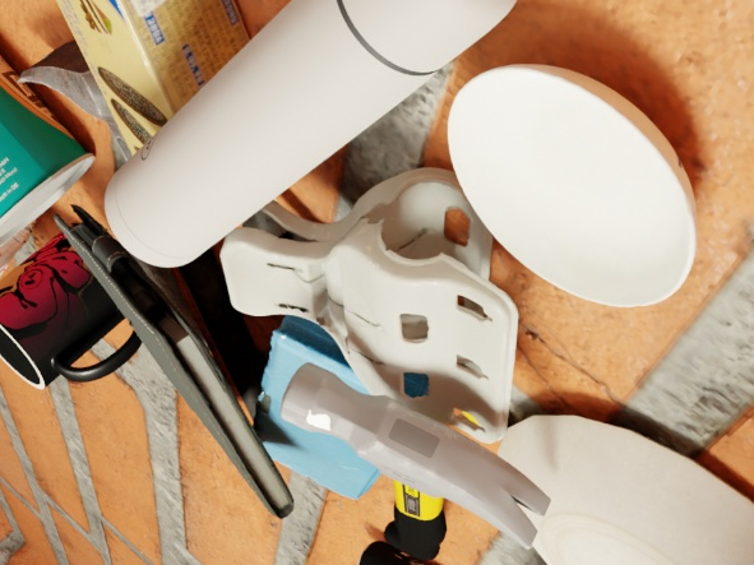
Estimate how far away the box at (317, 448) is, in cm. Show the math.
Edge pixels: (295, 316), (324, 488)
Real size: about 10.3 cm
Apparent size = sqrt((324 - 295)^2 + (488 - 316)^2) = 174 px
Focal length: about 1170 px
Depth = focal length * real size / apparent size = 1170 * 10.3 / 174 = 69.3 cm
